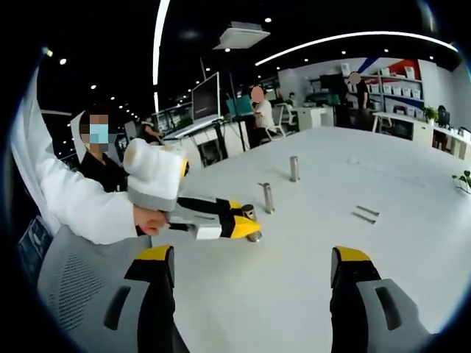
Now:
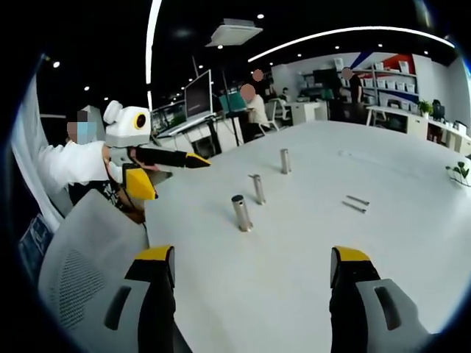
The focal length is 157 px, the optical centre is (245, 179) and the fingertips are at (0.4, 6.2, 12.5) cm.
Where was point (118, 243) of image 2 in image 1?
[120, 247]
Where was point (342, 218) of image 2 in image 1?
[351, 228]
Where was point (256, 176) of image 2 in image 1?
[266, 184]
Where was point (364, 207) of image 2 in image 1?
[374, 217]
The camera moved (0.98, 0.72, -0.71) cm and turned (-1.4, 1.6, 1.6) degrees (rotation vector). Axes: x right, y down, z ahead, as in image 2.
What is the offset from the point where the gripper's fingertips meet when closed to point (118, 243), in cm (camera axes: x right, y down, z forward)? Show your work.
In image 1: (120, 247)
Lens distortion: too large to triangulate
Depth by eye: about 20.8 cm
Right of the camera: about -24.3 cm
Down from the camera: about 12.3 cm
Offset = (right, down, depth) - fingertips = (-24.3, 12.3, 20.8) - (0.4, 6.2, 12.5) = (-24.7, 6.1, 8.3) cm
Is that point where the fingertips would close? no
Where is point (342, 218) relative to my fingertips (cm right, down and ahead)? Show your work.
In image 1: (351, 228)
Lens distortion: too large to triangulate
Depth by eye: about 22.5 cm
Right of the camera: about 16.7 cm
Down from the camera: about 6.6 cm
Offset = (right, down, depth) - fingertips = (16.7, 6.6, 22.5) - (0.4, 6.2, 12.5) = (16.3, 0.4, 10.0) cm
Is that point where the fingertips would close? no
